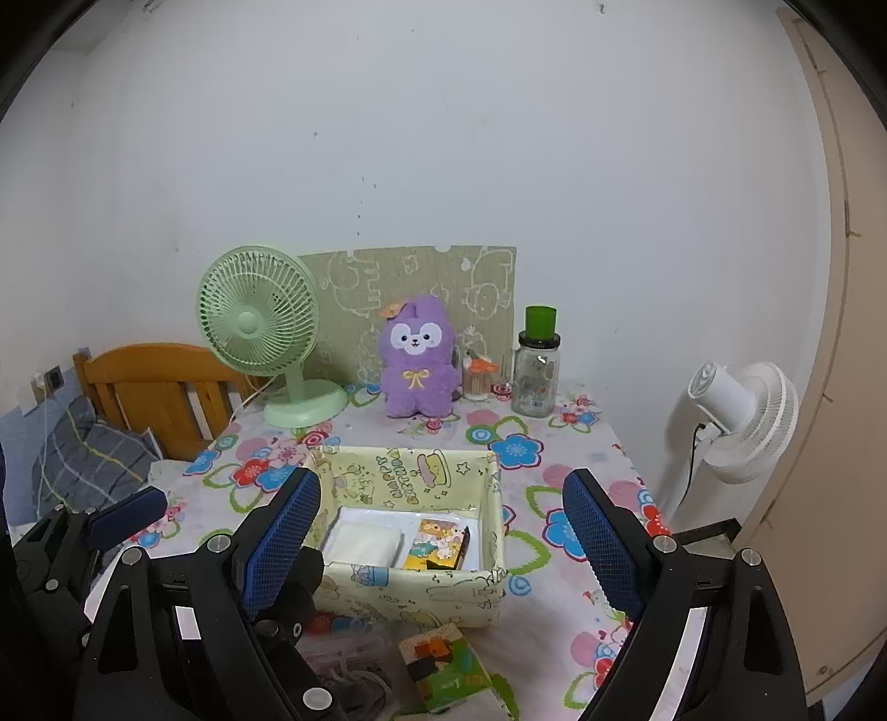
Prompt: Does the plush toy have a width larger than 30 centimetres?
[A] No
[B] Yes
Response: [A]

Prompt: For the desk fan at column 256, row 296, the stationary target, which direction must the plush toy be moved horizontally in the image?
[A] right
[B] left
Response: [B]

